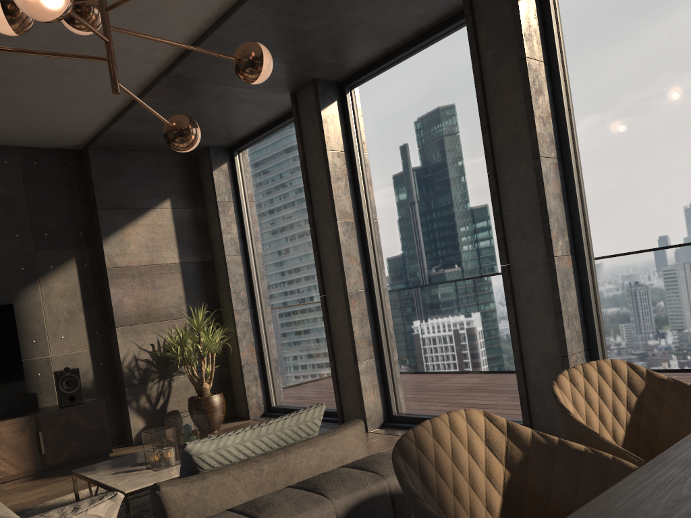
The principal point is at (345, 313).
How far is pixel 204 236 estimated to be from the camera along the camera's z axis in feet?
21.9

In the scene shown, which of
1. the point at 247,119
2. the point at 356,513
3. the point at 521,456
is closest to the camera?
the point at 521,456

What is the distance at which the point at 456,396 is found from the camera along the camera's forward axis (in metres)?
4.65

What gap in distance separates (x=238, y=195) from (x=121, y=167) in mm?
1226

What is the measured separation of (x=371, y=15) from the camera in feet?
13.2

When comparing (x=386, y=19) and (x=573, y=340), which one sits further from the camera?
(x=386, y=19)

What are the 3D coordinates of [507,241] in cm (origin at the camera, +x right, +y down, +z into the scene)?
(104, -46, 382)

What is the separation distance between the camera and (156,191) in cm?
636

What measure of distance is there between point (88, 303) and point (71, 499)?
237 centimetres

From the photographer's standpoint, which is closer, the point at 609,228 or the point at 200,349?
the point at 609,228

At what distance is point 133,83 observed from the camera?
4678 millimetres

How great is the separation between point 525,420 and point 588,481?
2.63 metres

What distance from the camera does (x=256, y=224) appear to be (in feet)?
21.2

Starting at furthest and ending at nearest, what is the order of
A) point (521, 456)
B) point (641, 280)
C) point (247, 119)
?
point (247, 119), point (641, 280), point (521, 456)

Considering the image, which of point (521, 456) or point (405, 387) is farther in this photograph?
point (405, 387)

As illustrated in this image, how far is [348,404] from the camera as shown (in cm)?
523

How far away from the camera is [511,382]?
4.25 m

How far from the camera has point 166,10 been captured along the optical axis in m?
3.67

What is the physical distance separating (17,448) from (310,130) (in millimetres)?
3677

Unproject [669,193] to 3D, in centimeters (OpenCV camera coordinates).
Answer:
(180, -67, 332)

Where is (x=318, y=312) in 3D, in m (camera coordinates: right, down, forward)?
(-0.27, -0.01, 5.84)

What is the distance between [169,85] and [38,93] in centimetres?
99

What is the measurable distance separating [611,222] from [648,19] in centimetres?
112
